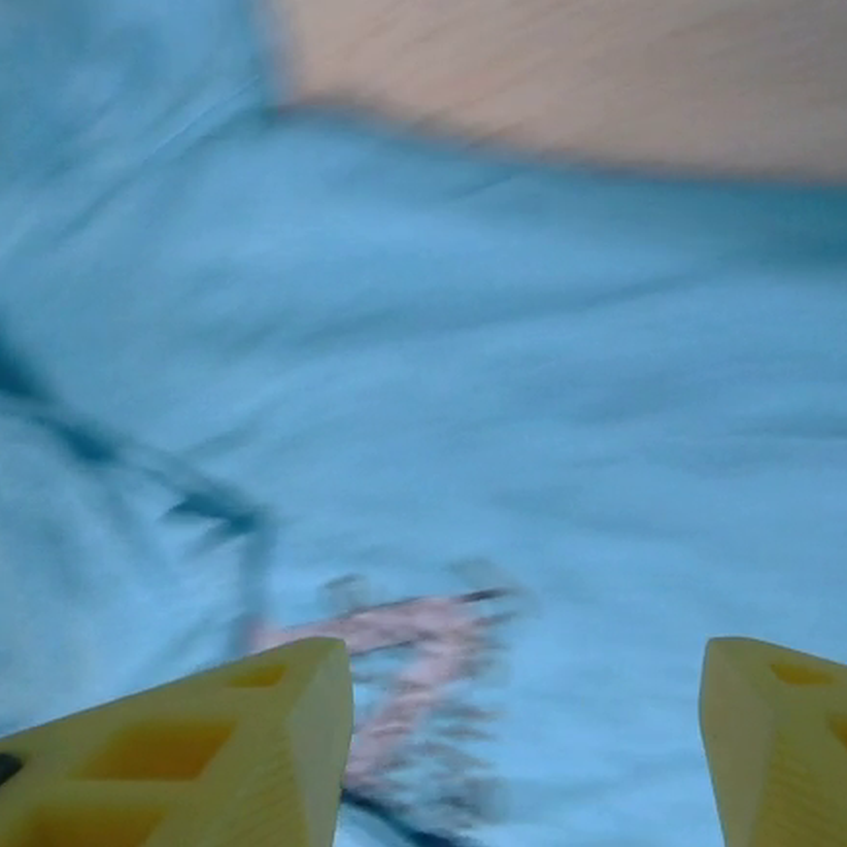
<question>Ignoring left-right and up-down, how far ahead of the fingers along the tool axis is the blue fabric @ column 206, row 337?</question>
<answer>14.9 centimetres more.</answer>
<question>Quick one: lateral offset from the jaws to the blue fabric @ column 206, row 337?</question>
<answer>9.7 centimetres to the left.</answer>
